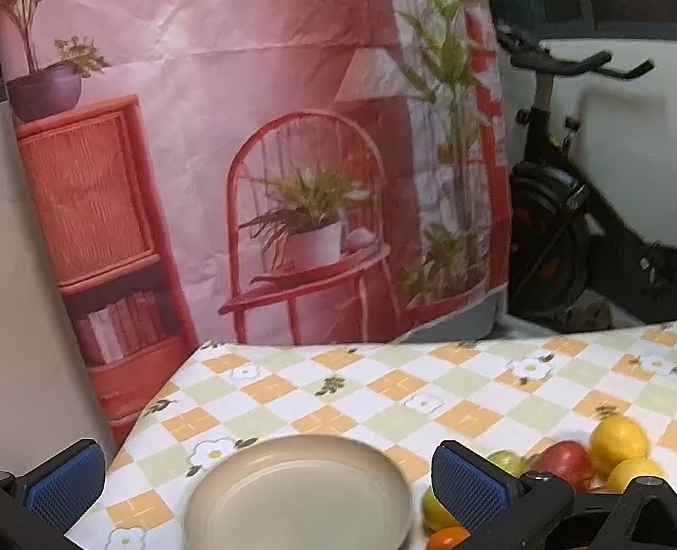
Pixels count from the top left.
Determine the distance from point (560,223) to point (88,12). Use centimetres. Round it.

126 centimetres

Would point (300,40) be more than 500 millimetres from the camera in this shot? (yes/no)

Yes

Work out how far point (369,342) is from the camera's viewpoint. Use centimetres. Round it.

110 centimetres

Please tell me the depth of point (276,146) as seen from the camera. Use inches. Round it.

36 inches

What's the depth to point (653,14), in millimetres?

1220 millimetres

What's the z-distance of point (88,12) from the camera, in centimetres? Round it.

65 centimetres

